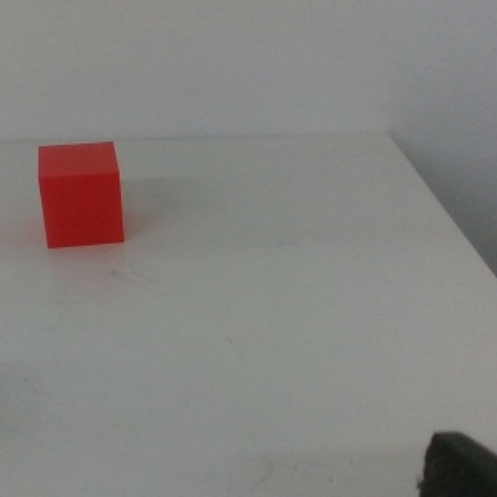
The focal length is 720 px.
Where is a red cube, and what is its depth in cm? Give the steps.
Pixel: (80, 182)
Edge pixels: (76, 143), (84, 245)
Span in the image = sqrt((84 - 76)**2 + (245 - 143)**2) = 102 px
Real span ~ 7.0 cm
Distance from the camera = focal length * real span / span in the image = 720 * 7.0 / 102 = 49.4 cm
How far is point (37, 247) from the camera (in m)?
0.482
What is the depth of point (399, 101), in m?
0.627
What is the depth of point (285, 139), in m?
0.634
